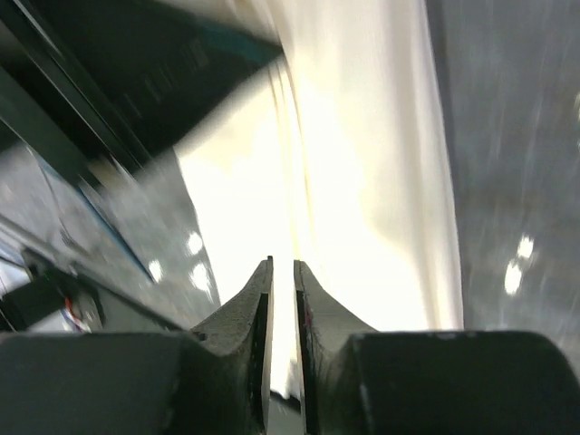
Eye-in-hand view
The spot at pixel (x=144, y=156) is at a depth of 13.4 centimetres.
Of the two, the spot at pixel (x=243, y=295) and the spot at pixel (x=340, y=192), the one nearest the camera is the spot at pixel (x=243, y=295).
The estimated distance from the spot at pixel (x=38, y=212) to the spot at pixel (x=144, y=156) is 42.8 centimetres.
Depth-wise, the spot at pixel (x=291, y=110) exceeds the spot at pixel (x=190, y=391) by 14.9 centimetres.
Judging by eye, the spot at pixel (x=38, y=212) is 46.2 centimetres from the camera.
Judging by eye, the spot at pixel (x=235, y=264) is 27.0 centimetres from the camera.
distance from the spot at pixel (x=243, y=295) to the spot at pixel (x=190, y=391) is roughly 6.3 centimetres
